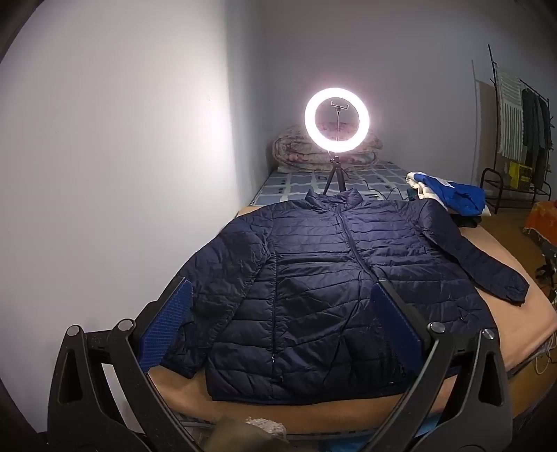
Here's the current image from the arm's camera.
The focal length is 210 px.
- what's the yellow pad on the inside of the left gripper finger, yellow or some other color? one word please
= blue
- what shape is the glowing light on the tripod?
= it's a round ring with an open middle.
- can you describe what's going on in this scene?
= a dark quilted jacket is laid out flat on a tan surface, with two black gripper fingers reaching in from the bottom. behind it there's a lit light on a tripod and some folded bedding against a plain wall. clothes hang on a rack over on the right.
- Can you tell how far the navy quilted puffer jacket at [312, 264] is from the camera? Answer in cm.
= 48.0
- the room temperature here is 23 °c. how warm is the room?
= the room is at 23 °c.
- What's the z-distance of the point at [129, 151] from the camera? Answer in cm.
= 29.2
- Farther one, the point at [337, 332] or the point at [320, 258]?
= point at [320, 258]
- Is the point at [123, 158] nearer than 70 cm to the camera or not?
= Yes
